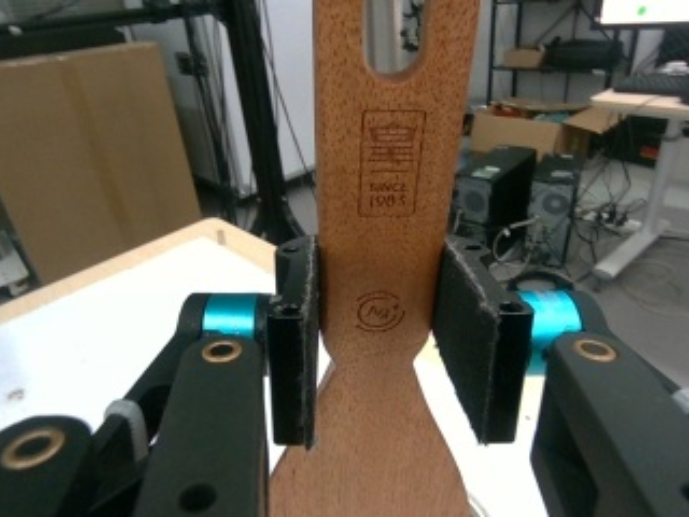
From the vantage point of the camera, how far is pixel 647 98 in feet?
4.258

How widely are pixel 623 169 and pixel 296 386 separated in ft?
9.211

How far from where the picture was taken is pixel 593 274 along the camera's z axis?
1.632 meters

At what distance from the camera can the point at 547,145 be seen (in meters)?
2.257

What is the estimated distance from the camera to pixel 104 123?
1795 millimetres

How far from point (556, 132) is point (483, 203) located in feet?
2.783

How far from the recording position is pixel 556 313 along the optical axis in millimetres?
80

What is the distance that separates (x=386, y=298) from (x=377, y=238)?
0.041ft

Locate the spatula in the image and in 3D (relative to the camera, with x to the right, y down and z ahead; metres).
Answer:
(397,162), at (0.010, -0.017, 0.086)

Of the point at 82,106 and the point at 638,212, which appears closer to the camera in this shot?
the point at 82,106

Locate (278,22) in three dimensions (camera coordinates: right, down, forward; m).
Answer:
(-0.313, -1.122, 2.209)

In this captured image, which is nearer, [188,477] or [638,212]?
[188,477]

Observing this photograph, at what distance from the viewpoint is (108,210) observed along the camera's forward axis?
75.42 inches

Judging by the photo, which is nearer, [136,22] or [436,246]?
[436,246]

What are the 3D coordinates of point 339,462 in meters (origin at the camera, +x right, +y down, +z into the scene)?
(-0.001, 0.047, 0.108)

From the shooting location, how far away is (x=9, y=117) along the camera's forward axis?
63.39 inches

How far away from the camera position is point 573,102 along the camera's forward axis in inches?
108.17

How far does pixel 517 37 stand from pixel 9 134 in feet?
9.208
